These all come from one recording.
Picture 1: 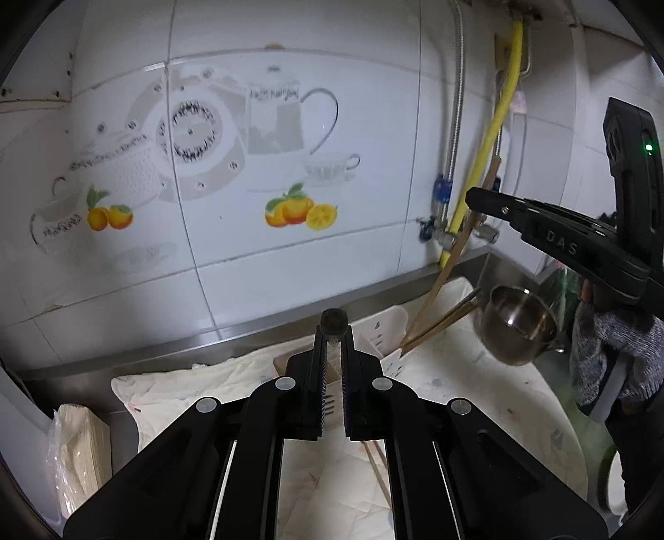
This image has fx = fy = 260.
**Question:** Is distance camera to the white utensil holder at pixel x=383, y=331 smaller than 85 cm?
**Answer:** Yep.

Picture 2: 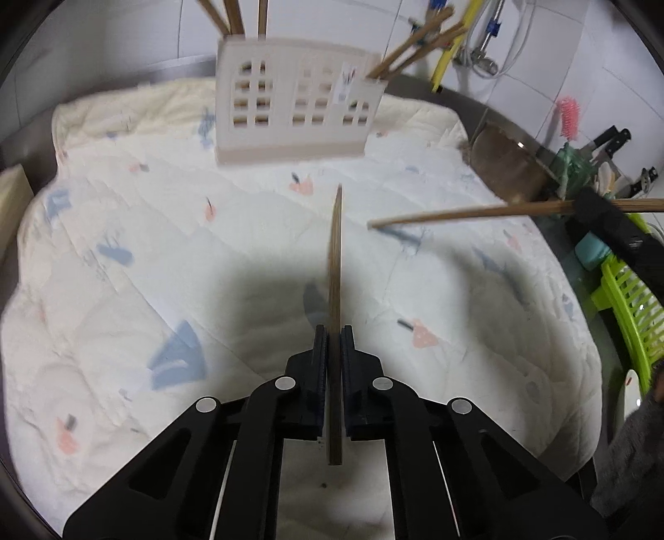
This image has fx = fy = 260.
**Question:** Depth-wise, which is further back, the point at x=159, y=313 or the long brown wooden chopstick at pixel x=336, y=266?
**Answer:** long brown wooden chopstick at pixel x=336, y=266

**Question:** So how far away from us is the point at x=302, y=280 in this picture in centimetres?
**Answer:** 17.9

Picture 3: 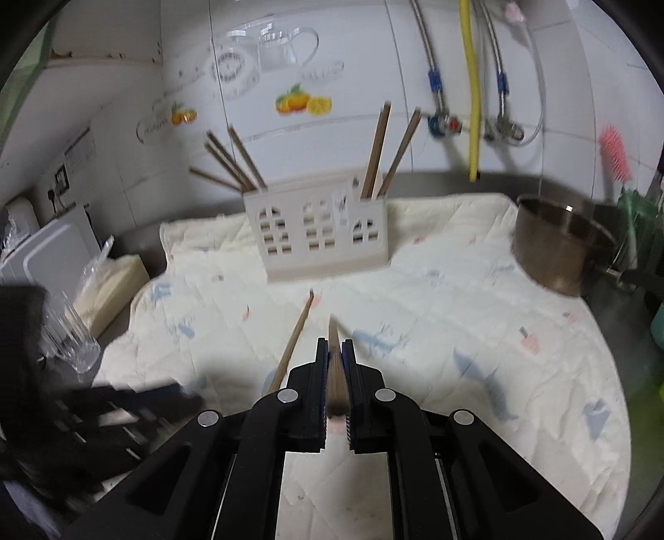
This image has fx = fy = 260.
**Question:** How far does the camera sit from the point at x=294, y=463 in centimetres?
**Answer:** 16.3

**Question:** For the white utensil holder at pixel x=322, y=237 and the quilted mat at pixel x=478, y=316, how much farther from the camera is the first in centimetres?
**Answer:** 8.7

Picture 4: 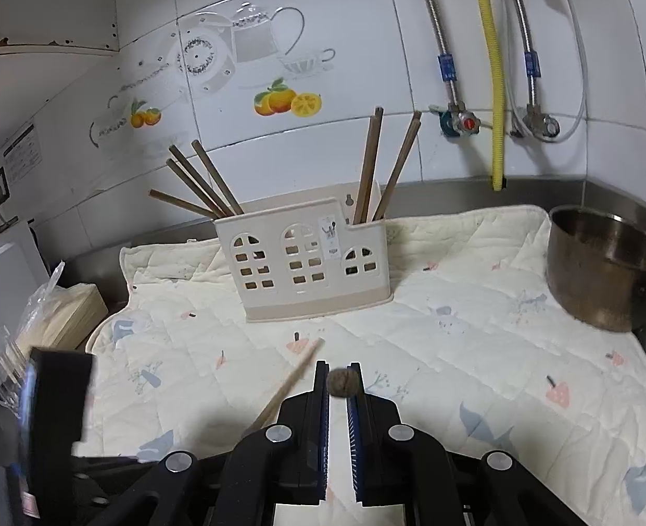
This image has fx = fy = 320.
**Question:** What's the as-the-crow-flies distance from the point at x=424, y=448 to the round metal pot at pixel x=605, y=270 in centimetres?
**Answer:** 30.4

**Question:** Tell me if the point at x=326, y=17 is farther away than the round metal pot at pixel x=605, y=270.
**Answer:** Yep.

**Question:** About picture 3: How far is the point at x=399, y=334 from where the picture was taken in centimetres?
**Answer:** 26.4

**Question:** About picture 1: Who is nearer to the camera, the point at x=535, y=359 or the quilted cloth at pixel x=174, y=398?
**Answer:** quilted cloth at pixel x=174, y=398

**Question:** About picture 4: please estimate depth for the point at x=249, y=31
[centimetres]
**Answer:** 38.5

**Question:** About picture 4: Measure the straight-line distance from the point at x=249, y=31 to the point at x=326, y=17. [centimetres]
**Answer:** 11.6

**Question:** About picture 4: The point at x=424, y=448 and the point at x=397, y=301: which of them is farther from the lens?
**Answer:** point at x=397, y=301

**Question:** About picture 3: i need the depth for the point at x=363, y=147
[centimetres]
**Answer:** 41.7

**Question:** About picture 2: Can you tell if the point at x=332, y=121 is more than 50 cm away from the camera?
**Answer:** Nope.

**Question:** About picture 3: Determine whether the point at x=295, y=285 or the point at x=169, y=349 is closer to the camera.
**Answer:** point at x=169, y=349

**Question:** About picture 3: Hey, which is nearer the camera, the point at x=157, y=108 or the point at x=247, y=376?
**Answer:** point at x=247, y=376

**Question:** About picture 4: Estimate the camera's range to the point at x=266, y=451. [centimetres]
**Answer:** 6.8

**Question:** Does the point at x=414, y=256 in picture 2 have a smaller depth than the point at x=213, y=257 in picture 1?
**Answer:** Yep.

